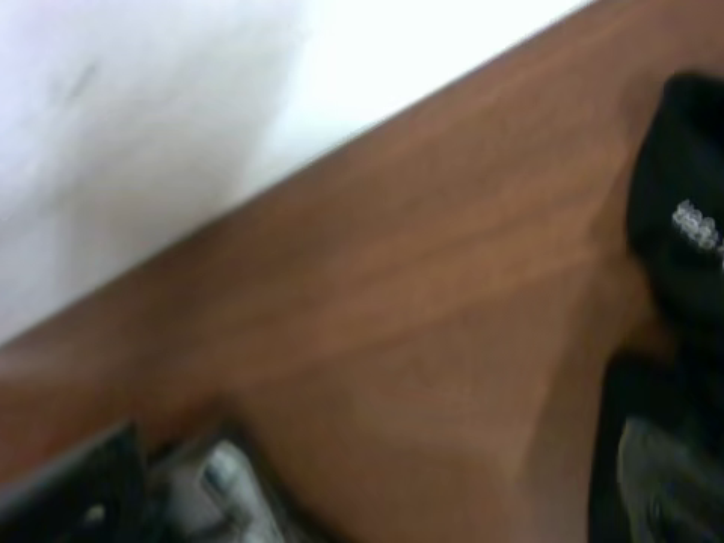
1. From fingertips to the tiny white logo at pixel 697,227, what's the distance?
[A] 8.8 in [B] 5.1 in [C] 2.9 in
A
